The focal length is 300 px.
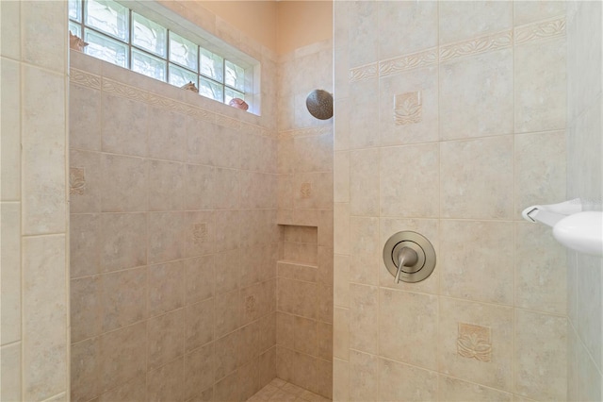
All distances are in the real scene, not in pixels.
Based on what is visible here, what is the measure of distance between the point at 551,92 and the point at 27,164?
1262 millimetres

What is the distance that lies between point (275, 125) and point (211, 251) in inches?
44.2

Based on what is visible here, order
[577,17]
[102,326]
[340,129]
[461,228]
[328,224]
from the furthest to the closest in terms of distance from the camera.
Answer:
1. [328,224]
2. [102,326]
3. [340,129]
4. [461,228]
5. [577,17]

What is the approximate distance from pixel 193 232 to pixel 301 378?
4.63 ft

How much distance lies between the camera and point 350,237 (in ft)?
3.80

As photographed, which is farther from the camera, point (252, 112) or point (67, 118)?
point (252, 112)

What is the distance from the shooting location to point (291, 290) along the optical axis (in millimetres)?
2340

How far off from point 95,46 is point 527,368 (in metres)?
2.18

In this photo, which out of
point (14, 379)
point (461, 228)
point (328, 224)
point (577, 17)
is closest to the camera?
point (14, 379)

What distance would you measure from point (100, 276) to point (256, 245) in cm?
104

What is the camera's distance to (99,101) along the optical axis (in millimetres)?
1372

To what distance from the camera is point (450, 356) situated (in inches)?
37.9

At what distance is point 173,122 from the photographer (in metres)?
1.68

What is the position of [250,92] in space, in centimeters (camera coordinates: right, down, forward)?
(-40, -84, 233)

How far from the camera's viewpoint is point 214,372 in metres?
1.90

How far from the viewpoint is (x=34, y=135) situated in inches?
22.2

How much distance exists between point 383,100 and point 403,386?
1005 mm

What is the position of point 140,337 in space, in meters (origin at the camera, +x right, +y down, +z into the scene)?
(-0.83, 0.70, 1.54)

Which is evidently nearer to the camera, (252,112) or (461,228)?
(461,228)

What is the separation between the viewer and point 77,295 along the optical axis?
1.30m

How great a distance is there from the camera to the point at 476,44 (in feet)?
3.06

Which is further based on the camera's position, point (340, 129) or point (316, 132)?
point (316, 132)

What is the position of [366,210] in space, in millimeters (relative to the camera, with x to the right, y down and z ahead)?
(245, 37, 1120)
